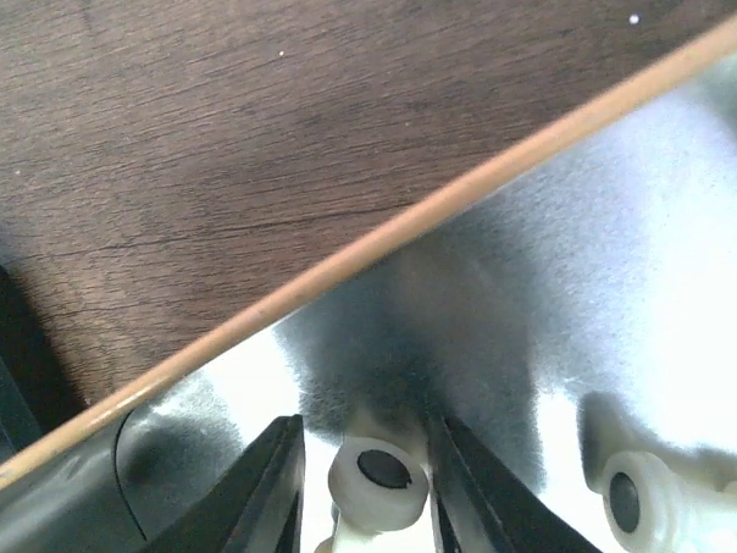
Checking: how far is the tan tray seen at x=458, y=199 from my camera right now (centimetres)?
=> Roughly 4.8 centimetres from the viewpoint.
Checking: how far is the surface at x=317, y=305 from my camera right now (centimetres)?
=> Roughly 10.2 centimetres from the viewpoint.
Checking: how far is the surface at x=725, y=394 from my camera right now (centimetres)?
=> Roughly 9.0 centimetres from the viewpoint.
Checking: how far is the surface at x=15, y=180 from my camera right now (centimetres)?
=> Roughly 11.8 centimetres from the viewpoint.
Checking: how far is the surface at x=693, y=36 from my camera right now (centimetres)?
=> Roughly 9.1 centimetres from the viewpoint.
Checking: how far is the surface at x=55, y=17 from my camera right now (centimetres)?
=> Roughly 11.2 centimetres from the viewpoint.
